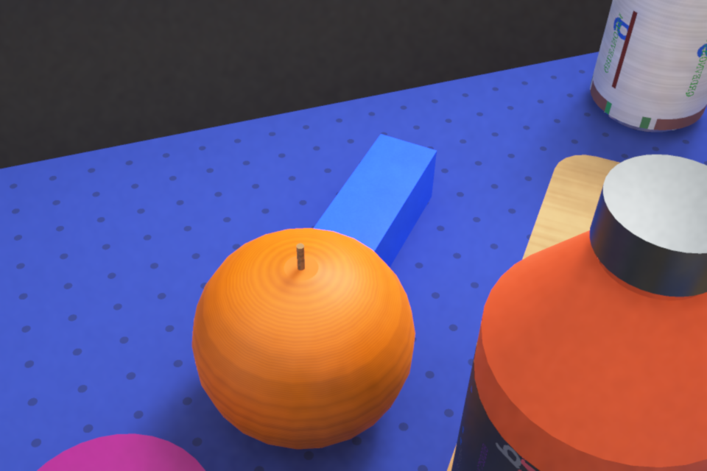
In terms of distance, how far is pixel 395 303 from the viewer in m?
0.28

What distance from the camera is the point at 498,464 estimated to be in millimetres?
209

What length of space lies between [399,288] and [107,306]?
0.14 meters

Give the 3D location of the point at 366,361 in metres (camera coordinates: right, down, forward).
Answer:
(0.004, 0.040, 0.261)

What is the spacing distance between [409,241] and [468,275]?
3.3 cm

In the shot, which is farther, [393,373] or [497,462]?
[393,373]

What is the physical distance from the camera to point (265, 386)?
10.13 inches

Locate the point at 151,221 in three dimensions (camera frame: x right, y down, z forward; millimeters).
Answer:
(-95, -6, 385)

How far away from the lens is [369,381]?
0.26 metres

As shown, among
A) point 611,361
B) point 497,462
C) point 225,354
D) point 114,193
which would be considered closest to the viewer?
point 611,361

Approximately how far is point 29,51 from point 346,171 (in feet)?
0.78

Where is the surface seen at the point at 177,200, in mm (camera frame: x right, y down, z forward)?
(-85, -17, 396)

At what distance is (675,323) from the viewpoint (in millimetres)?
173

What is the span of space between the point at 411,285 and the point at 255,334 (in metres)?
0.12

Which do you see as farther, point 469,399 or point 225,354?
point 225,354

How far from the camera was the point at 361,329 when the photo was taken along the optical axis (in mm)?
261

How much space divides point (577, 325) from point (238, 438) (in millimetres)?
165

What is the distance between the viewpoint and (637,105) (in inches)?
16.72

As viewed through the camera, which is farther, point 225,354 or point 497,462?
point 225,354

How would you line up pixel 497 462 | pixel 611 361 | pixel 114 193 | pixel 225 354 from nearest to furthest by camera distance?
pixel 611 361
pixel 497 462
pixel 225 354
pixel 114 193

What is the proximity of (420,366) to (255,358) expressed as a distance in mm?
94

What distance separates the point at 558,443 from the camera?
18.4cm

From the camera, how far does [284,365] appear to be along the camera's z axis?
0.836 ft
